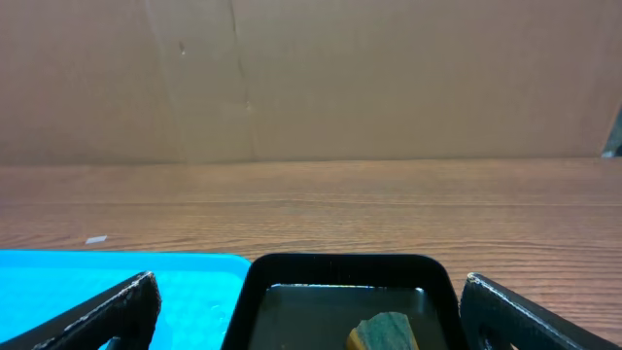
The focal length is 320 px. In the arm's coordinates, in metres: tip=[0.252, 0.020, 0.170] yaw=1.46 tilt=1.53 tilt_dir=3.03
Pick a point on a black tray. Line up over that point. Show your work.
Black tray: at (311, 326)
Going straight down, the gripper lands: below the image
Error right in the image ≈ -0.008 m
Error up in the image ≈ 0.129 m
Image right, in the arm's axes = (cos(yaw), sin(yaw)) = (cos(1.46), sin(1.46)) = (0.111, 0.994)
Image up, in the arm's axes = (-sin(yaw), cos(yaw)) = (-0.994, 0.111)
Move = error right * image right + error up * image up = -0.008 * (0.111, 0.994) + 0.129 * (-0.994, 0.111) = (-0.129, 0.006) m
Goal = tip + move = (0.252, 0.020) + (-0.129, 0.006) = (0.123, 0.026) m
Length of the move = sqrt((-0.129)^2 + 0.006^2) = 0.129 m
Lined up already (within 0.02 m)? 0.129 >= 0.02, so no
